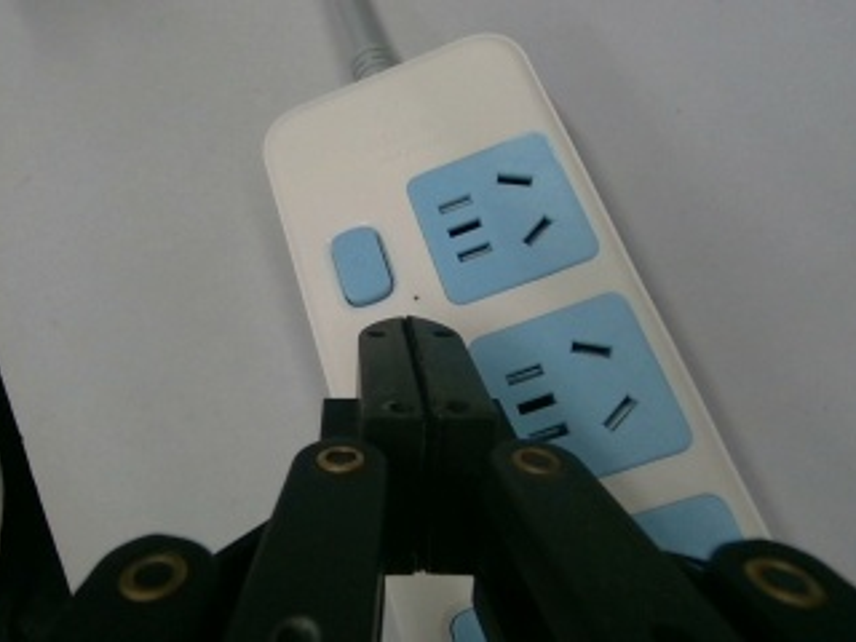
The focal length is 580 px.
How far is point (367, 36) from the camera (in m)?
0.181
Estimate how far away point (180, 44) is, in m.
0.208
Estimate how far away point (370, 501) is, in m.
0.061
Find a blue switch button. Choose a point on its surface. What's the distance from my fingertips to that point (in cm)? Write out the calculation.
Where the fingertips would meet: pixel (390, 354), depth ≈ 11.2 cm
Blue switch button: pixel (359, 266), depth ≈ 13.5 cm
Forward = object depth - fingertip depth = 13.5 - 11.2 = 2.3 cm
Right of the fingertips ≈ -0.5 cm
Down from the fingertips ≈ -1.9 cm
Total distance = √(forward² + right² + down²) = √(2.3² + (-0.5)² + (-1.9)²) = 3.0 cm
